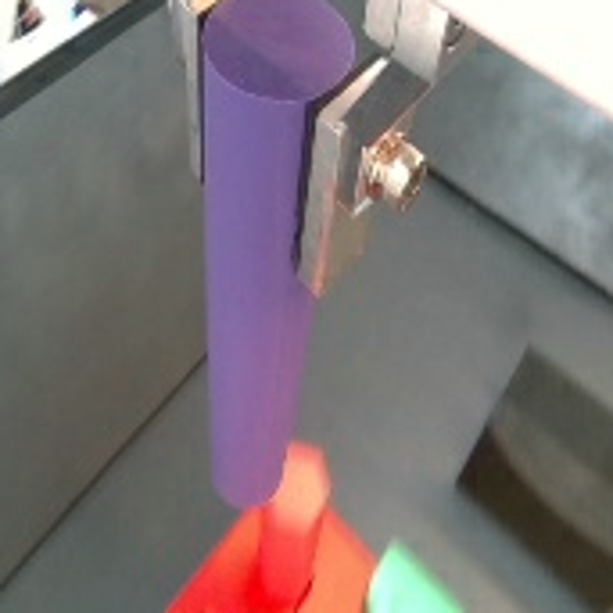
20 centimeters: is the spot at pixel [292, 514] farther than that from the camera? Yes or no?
yes

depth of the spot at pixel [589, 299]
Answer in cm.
~57.2 centimeters

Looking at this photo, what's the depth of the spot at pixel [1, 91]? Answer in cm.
~41.1 centimeters

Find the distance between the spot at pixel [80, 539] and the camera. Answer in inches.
~16.0 inches

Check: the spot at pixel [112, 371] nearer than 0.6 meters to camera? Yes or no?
yes

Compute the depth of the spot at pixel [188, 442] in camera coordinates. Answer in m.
~0.455 meters

